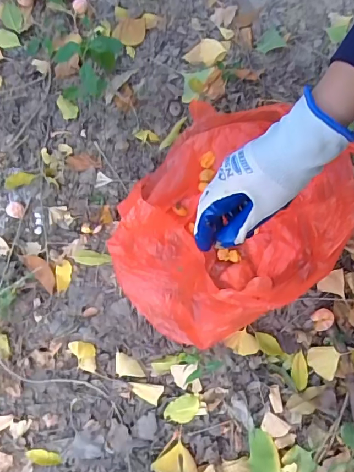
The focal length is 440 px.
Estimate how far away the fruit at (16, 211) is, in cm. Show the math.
Endpoints: (5, 210), (25, 210)
Actual size ≈ 2.5 cm
Size in the image = 25 − 5 = 20 px
Depth = focal length × actual size / size in the image = 440 × 2.5 / 20 = 55.0 cm
